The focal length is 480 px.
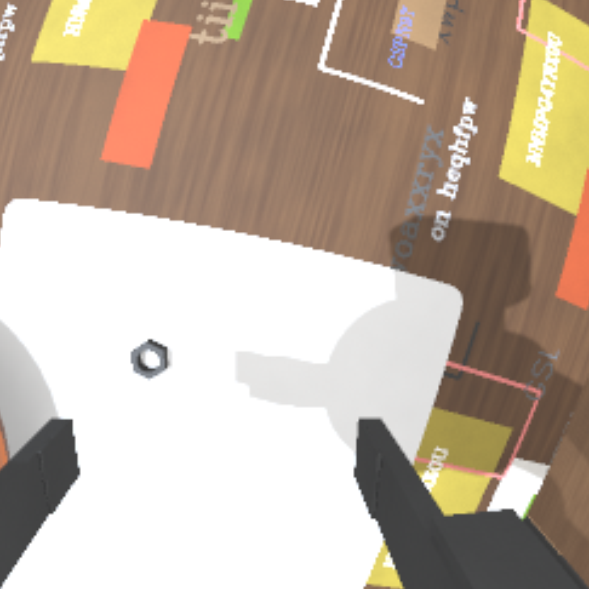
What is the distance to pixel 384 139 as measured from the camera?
21.9cm

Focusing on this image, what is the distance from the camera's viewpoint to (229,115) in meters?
0.21

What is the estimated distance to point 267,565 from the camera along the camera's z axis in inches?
9.51

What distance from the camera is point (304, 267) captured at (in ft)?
0.73

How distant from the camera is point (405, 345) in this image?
0.23 meters

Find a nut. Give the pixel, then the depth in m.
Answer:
[146, 369], 0.218 m

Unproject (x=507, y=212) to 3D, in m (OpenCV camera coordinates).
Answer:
(0.108, -0.045, 0.228)

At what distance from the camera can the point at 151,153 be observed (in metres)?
0.21

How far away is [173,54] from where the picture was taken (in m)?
0.21

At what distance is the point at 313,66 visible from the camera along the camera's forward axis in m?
0.21

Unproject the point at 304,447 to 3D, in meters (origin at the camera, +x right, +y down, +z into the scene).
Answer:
(0.005, 0.077, 0.234)
